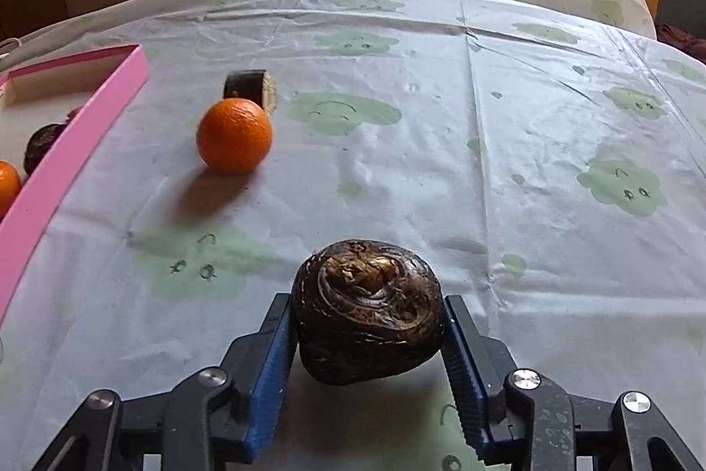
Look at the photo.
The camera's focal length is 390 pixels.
Does the dark brown knobbly fruit @ (368,303) measure less than 0.7 in from side to side? Return JSON. Answer: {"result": false}
closer to camera: the dark brown knobbly fruit @ (368,303) or the small orange @ (235,130)? Return JSON. Answer: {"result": "dark brown knobbly fruit"}
